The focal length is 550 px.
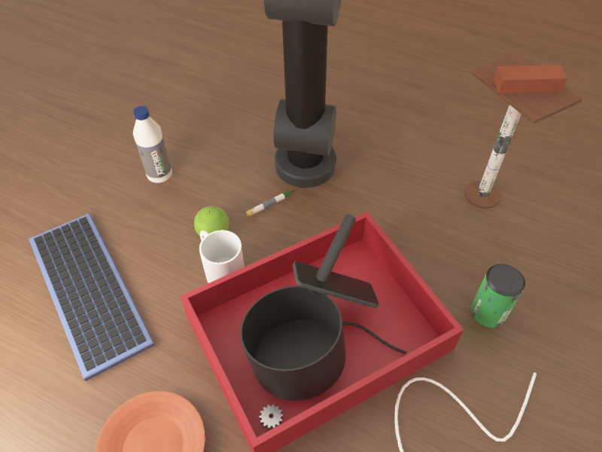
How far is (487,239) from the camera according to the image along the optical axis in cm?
116.1

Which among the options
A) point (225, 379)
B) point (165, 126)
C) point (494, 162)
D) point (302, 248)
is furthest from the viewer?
point (165, 126)

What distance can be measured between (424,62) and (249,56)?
48.8 centimetres

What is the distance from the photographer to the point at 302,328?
3.340ft

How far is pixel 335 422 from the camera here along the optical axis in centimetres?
92.8

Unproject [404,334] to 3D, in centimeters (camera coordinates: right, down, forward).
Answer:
(19.1, 19.9, 102.5)

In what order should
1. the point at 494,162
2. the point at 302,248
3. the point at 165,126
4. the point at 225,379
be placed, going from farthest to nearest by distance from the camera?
the point at 165,126 → the point at 494,162 → the point at 302,248 → the point at 225,379

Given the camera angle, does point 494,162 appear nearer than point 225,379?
No

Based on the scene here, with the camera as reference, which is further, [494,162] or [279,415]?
[494,162]

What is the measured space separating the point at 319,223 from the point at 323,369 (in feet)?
1.272

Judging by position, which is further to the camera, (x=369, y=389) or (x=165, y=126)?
(x=165, y=126)

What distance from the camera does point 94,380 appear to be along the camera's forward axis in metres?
0.977

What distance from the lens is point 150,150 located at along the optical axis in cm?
118.5

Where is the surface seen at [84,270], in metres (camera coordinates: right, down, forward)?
(-0.430, 0.087, 1.102)

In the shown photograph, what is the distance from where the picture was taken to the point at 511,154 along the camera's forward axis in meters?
1.313

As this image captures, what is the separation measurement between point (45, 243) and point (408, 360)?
2.499ft

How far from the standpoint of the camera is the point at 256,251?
3.757ft

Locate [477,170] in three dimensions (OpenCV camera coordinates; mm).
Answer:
(408, -128, 1282)

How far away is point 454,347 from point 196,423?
0.468 meters

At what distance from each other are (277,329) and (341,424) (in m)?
0.204

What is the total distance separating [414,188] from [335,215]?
0.195 metres

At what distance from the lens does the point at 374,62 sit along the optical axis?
1537 millimetres

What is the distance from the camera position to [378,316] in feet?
3.438
